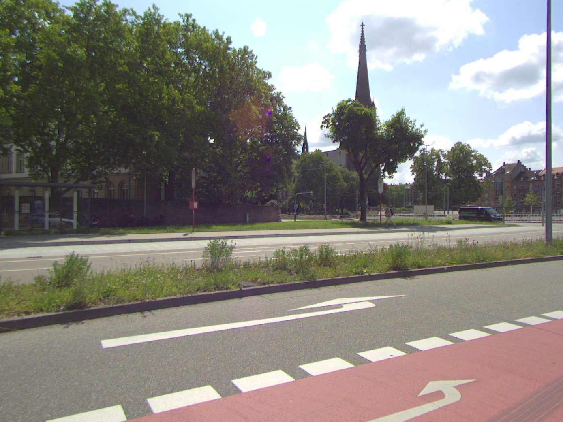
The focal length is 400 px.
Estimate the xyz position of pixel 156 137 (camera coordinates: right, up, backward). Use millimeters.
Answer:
(-8894, 5071, -28049)

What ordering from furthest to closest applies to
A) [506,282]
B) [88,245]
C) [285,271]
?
[88,245] → [506,282] → [285,271]

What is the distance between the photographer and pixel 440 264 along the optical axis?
372 inches

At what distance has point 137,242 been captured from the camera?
17327 mm

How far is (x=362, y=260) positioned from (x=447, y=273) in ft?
5.89

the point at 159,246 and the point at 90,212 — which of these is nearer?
the point at 159,246

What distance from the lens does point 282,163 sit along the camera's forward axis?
52314 millimetres

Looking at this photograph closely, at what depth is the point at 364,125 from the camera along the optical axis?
36.3 metres

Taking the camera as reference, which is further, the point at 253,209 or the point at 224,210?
the point at 253,209

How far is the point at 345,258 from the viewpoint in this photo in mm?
8935

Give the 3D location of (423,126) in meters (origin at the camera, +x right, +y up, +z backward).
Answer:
(12.51, 7.14, -35.54)

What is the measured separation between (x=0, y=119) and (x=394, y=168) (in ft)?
99.7

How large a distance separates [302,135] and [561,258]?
38.6 m

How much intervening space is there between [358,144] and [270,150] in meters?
14.4

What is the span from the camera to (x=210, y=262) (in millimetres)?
8138

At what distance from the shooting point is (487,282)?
26.2 feet

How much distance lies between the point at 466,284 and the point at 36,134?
3026cm

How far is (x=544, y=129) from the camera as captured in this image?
14222 mm

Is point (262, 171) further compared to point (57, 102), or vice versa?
point (262, 171)

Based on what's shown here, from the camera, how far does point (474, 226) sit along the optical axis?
30493 mm

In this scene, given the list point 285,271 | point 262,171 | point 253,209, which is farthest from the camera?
point 253,209

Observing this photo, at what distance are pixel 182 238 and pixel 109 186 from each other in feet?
125

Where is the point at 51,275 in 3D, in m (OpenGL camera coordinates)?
(-3.78, -1.01, -6.43)
